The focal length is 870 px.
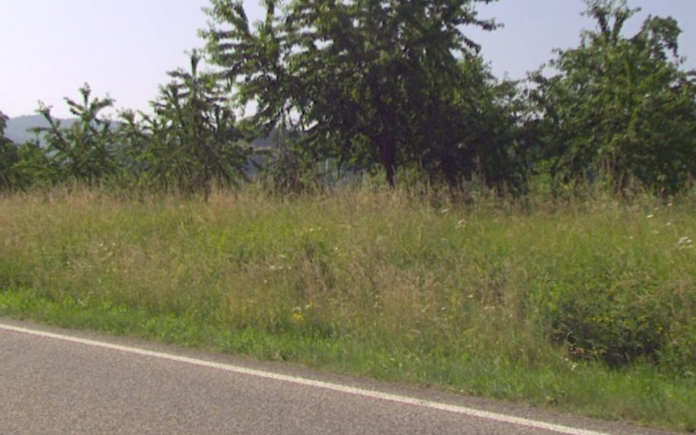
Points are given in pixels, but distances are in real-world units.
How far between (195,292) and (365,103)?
10.9m

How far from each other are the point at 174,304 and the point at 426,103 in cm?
1078

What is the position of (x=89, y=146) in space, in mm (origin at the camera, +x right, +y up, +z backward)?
(-9239, 2446, -30383)

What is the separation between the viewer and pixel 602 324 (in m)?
8.04

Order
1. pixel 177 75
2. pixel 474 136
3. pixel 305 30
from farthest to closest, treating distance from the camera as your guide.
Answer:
pixel 177 75
pixel 305 30
pixel 474 136

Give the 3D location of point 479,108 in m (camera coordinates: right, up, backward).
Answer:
(3.35, 2.72, -22.31)

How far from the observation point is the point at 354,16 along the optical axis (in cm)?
1968

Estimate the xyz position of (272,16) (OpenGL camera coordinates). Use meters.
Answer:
(-1.80, 4.63, -20.41)

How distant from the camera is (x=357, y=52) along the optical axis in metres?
19.9

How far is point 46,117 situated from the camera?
3043 cm

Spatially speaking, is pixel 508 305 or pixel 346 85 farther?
pixel 346 85

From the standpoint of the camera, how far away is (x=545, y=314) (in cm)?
842

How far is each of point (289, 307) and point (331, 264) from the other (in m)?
1.32

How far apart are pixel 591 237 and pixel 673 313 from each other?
85.2 inches

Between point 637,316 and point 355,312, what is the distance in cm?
280

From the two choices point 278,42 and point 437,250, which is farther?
point 278,42

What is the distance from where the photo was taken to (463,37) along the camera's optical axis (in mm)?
20106

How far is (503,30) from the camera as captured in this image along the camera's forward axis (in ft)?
67.0

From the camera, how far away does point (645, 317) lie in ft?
25.9

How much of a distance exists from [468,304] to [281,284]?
2998 mm

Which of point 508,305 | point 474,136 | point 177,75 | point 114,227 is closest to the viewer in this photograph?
point 508,305

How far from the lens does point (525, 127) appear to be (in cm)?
1939

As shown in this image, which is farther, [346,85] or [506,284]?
[346,85]
